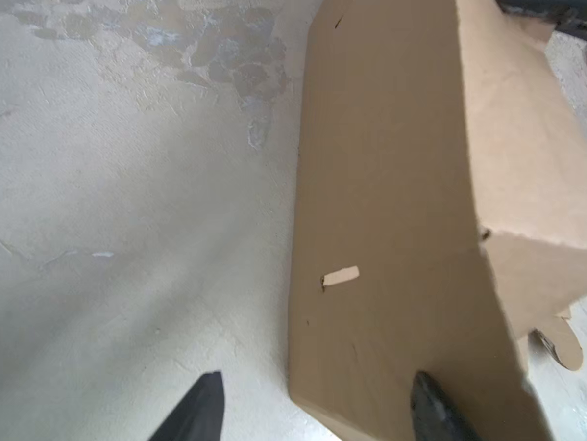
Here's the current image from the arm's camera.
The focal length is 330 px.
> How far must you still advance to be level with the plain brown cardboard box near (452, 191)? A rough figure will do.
2 centimeters
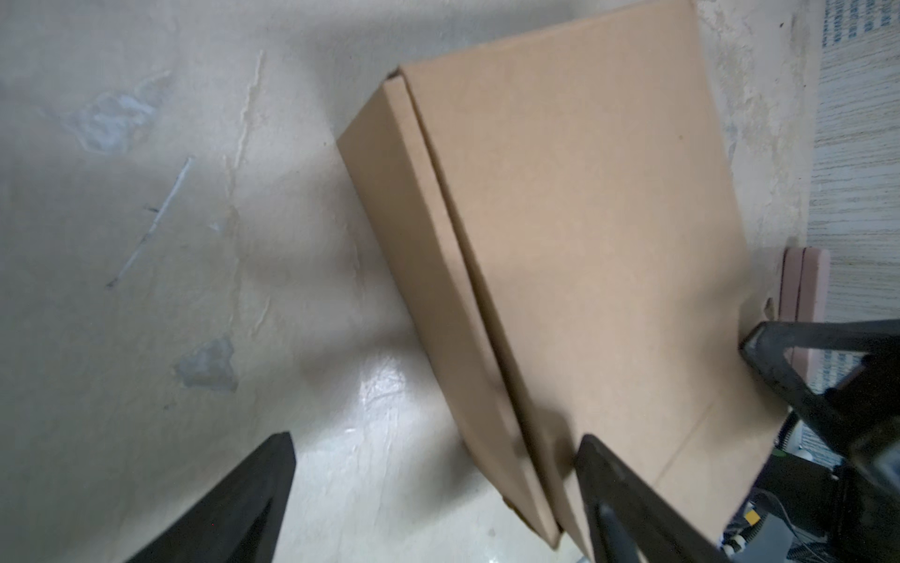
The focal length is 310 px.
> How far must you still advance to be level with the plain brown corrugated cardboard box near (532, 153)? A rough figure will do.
4 centimeters
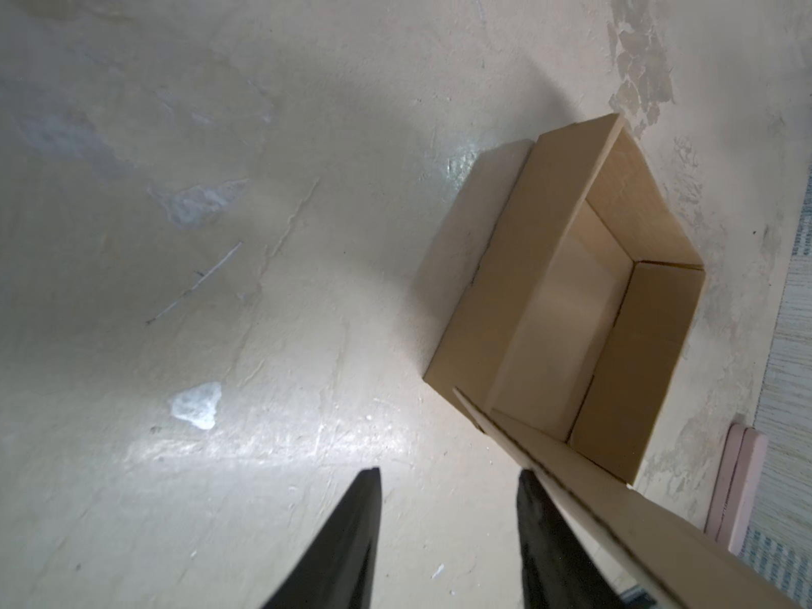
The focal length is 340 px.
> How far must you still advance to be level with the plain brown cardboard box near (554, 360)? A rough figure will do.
13 centimeters
